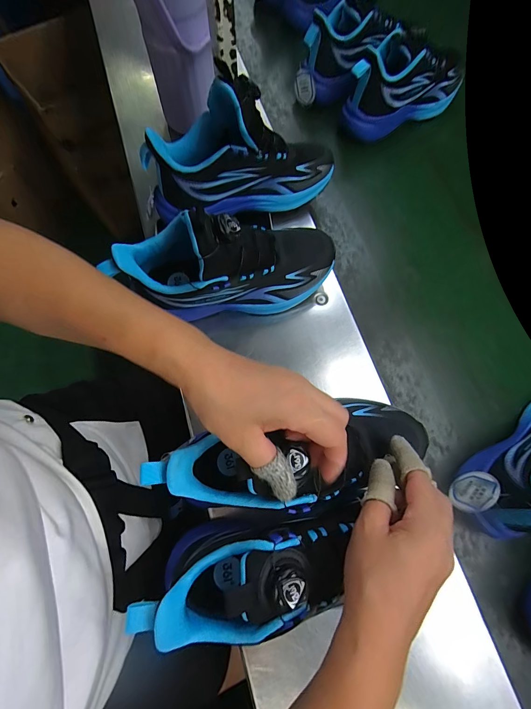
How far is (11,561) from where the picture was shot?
15.3 cm

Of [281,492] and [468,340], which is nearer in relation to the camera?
[281,492]

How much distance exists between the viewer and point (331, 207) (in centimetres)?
49.9

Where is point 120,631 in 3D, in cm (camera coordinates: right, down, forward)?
(-12.7, 24.2, 28.0)

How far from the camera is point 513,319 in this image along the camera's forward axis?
16.75 inches

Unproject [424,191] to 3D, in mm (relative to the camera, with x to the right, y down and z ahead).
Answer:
(256, -262, 514)

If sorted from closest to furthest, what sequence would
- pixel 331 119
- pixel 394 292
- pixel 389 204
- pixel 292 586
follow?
pixel 292 586
pixel 394 292
pixel 389 204
pixel 331 119

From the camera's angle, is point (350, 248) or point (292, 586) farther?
point (350, 248)

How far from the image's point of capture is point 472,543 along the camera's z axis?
35.5 centimetres

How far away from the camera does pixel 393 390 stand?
0.410 meters

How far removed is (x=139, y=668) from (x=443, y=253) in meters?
0.643

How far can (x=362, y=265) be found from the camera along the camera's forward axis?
1.532 ft

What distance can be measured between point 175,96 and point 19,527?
22.35 inches

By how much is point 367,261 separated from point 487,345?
0.195 m

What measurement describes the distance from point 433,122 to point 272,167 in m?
0.380

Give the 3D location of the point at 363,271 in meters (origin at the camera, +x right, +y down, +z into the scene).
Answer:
(0.142, -0.120, 0.463)

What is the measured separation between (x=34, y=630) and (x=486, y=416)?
46.4cm

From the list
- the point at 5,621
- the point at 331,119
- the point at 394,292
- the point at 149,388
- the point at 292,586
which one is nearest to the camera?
the point at 5,621

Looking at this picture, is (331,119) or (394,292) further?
(331,119)

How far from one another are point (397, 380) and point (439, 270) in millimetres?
180

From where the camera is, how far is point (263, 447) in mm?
218

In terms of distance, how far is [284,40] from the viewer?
0.666 metres

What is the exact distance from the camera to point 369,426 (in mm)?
319
